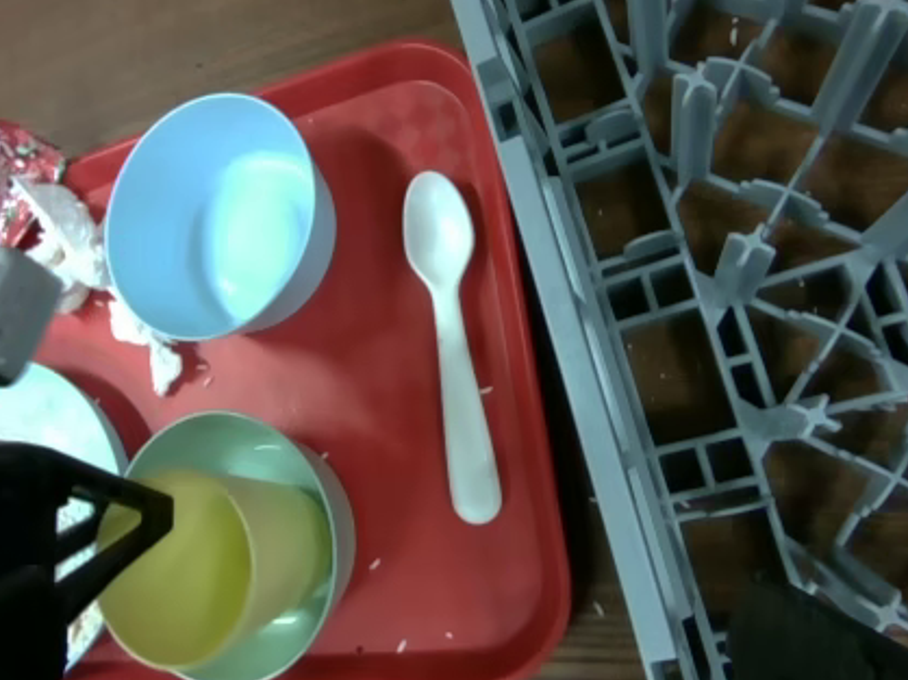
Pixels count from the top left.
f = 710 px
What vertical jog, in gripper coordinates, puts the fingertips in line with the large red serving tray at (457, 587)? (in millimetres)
157 down
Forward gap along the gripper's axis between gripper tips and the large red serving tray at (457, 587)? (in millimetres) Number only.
169
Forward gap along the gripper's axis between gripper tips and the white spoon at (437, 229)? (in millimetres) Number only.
248
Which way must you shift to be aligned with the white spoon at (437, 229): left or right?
right
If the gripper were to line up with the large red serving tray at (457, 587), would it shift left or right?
right
